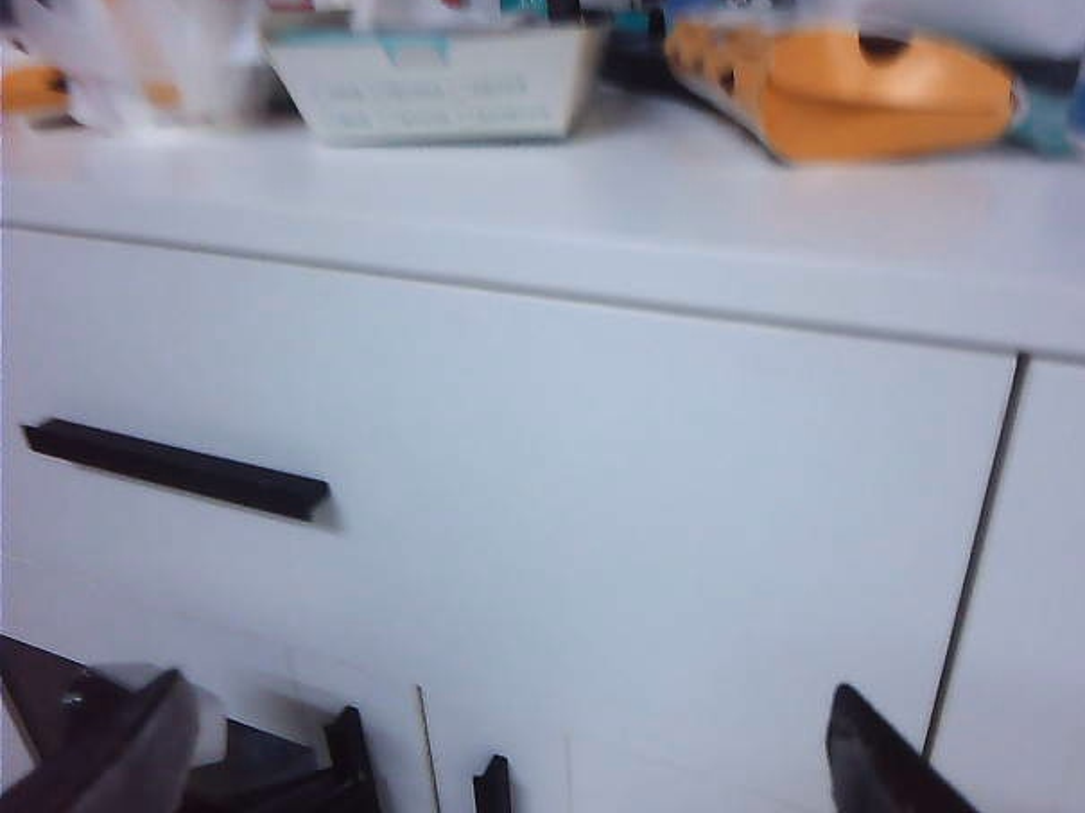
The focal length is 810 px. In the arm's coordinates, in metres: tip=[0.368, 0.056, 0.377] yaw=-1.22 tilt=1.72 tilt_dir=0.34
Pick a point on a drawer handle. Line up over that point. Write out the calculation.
Drawer handle: pixel (237, 481)
Going straight down, the gripper lands at: (507, 697)
Gap right in the image: about -0.130 m
Gap up in the image: about 0.195 m
Image right, in the arm's axes = (cos(yaw), sin(yaw)) = (cos(-1.22), sin(-1.22)) = (0.344, -0.939)
Image up, in the arm's axes = (-sin(yaw), cos(yaw)) = (0.939, 0.344)
Move = gap right * image right + gap up * image up = -0.130 * (0.344, -0.939) + 0.195 * (0.939, 0.344) = (0.138, 0.189) m
New position = tip + move = (0.368, 0.056) + (0.138, 0.189) = (0.506, 0.245) m
Distance to move = sqrt(0.138^2 + 0.189^2) = 0.234 m
Lined up before the move (within 0.02 m)? 0.234 >= 0.02, so no
